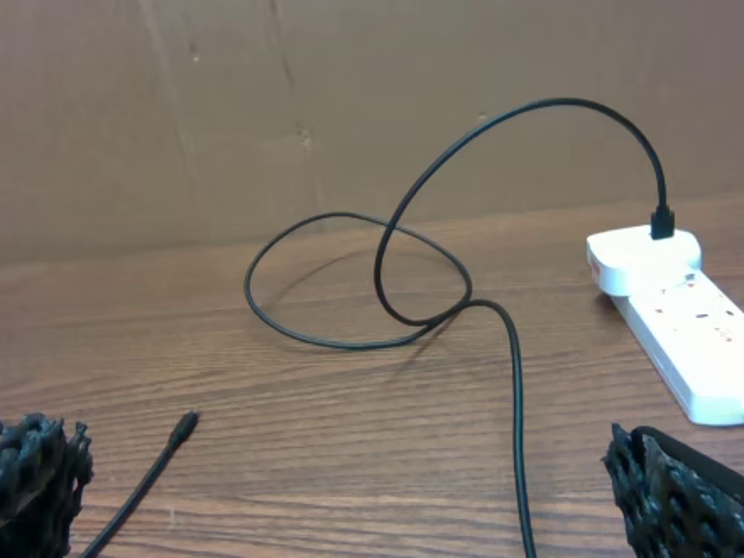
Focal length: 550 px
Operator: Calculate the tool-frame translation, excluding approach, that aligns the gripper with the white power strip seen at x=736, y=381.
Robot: It's 20.9 cm right and 12.0 cm down in the gripper's frame.
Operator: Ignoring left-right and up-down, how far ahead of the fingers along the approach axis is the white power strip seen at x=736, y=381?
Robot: That'd be 17.4 cm.
